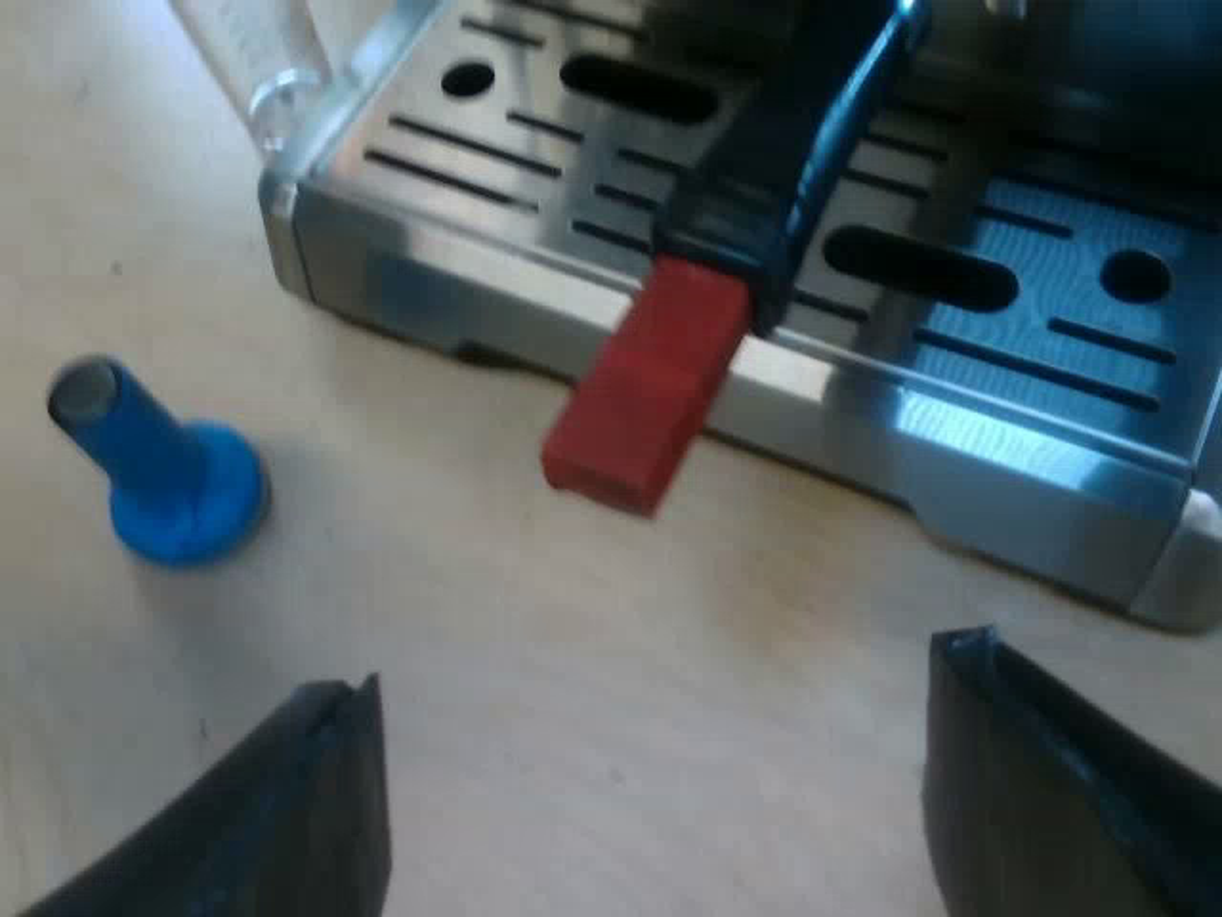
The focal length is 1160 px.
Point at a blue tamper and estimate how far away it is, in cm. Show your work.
Pixel: (168, 478)
Edge pixels: (48, 410), (250, 530)
Apparent span = √((250 - 48)² + (530 - 410)²) = 235 px
Real span ≈ 7.3 cm
Distance from the camera = focal length × real span / apparent span = 1160 × 7.3 / 235 = 36.0 cm
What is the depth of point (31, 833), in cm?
35.2
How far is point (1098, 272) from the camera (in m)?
0.328
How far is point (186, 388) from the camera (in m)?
0.424
